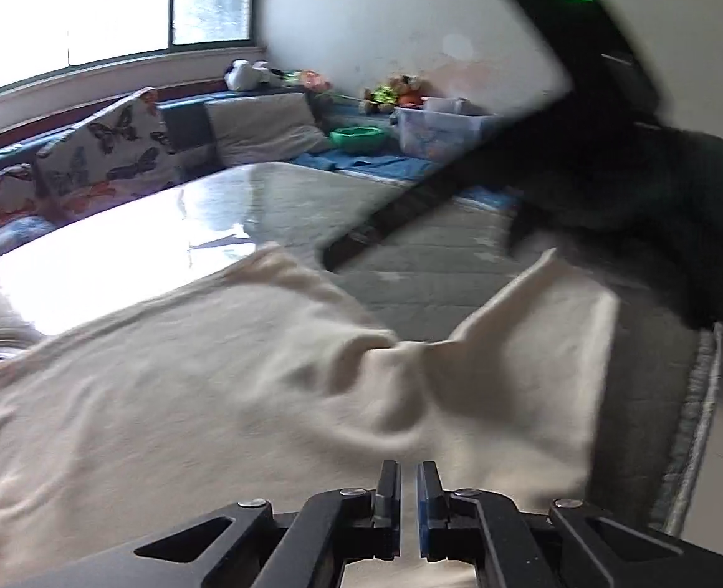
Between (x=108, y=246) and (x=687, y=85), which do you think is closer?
(x=108, y=246)

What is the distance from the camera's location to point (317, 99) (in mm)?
2588

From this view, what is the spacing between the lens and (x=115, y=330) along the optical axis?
1.018ft

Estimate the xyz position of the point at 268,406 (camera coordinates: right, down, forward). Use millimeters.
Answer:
(-49, 58, 236)

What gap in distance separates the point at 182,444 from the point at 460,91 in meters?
2.414

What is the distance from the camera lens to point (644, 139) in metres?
0.166

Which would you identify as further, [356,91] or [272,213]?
[356,91]

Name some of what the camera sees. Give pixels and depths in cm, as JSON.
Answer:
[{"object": "grey quilted table", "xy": [454, 270], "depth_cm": 39.6}, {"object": "cream garment", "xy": [205, 395], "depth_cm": 24.3}]

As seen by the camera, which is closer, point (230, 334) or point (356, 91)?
point (230, 334)

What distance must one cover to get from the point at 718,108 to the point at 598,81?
2.007m

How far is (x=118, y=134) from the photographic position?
68.67 inches

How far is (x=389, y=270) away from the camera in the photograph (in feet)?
1.288

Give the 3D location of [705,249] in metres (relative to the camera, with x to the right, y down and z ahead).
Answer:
(0.160, -0.027, 0.174)

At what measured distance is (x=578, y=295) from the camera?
0.324 m

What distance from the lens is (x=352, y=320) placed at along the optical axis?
31.1 centimetres

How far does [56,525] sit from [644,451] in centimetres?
30.2

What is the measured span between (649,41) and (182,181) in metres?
2.159

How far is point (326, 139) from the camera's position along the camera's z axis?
7.841ft
